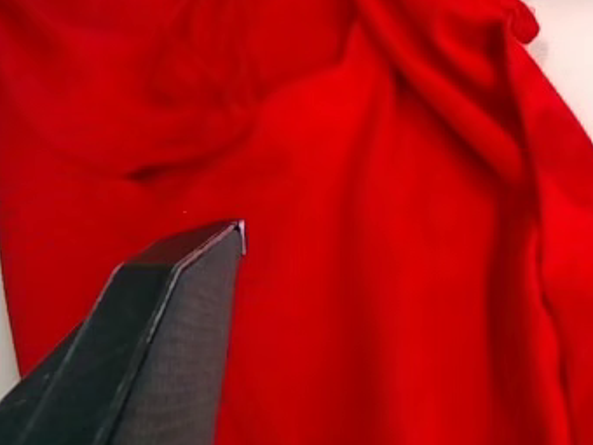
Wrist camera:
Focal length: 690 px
Which has the lower depth value, the surface at 548,96 or the surface at 574,410? The surface at 574,410.
What depth does the camera see the surface at 579,6 at (centimeters)? 30.0 cm.
How far is the surface at 464,61 from where the picture was taken (centimeters)? 25.1 cm.
In this image, is the surface at 426,145 over 40 cm away from the camera? Nope.
What's the camera depth reading for the surface at 67,222 (centimeters)? 23.2 cm.
Less than 20 cm between the lens and the surface at 217,133? Nope.
